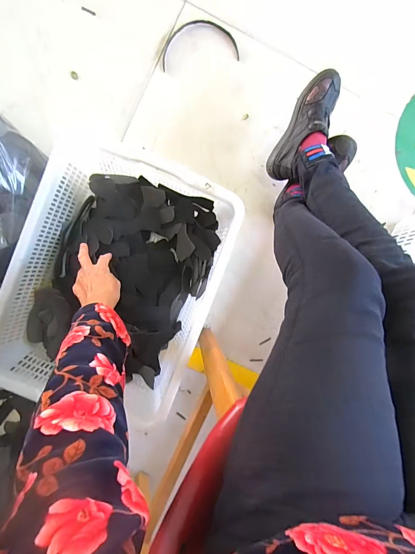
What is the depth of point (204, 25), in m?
0.753
